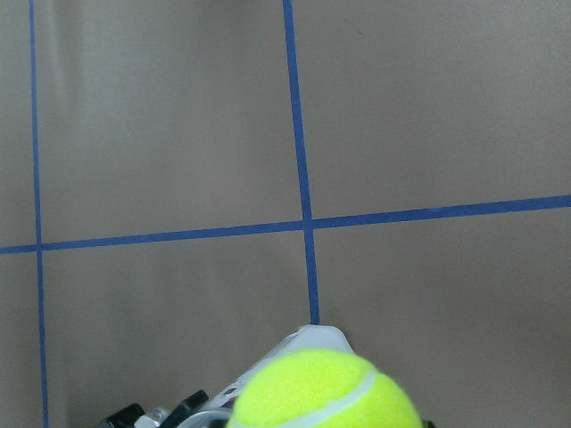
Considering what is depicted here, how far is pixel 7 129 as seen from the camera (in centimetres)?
61.1

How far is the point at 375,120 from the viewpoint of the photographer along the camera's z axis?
40.3 centimetres

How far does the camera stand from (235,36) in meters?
0.465

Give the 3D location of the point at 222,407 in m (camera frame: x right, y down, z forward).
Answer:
(-0.036, 0.113, 0.238)

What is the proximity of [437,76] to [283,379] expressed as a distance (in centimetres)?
33.9

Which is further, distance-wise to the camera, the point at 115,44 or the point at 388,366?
the point at 115,44

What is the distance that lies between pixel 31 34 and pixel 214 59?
32.3 cm

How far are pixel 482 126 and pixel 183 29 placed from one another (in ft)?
1.160

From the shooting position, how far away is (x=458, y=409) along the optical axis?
36.7 centimetres

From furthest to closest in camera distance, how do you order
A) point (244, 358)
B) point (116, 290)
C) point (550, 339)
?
point (116, 290)
point (244, 358)
point (550, 339)

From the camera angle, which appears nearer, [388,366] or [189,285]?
[388,366]

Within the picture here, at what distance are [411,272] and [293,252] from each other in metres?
0.119

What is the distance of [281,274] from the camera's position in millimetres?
436

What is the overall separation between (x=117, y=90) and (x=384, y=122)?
34.6 cm

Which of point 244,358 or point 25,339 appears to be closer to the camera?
point 244,358

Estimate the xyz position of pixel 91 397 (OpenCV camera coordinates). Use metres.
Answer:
(-0.253, 0.241, 0.534)

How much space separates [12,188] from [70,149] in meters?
0.128

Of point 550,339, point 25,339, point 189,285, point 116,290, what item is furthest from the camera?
point 25,339

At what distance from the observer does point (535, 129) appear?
0.350m

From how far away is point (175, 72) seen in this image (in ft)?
1.626

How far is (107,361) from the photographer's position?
52.5cm

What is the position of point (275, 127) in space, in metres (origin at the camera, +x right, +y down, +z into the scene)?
(-0.011, -0.092, 0.444)

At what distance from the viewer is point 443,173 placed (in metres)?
0.378
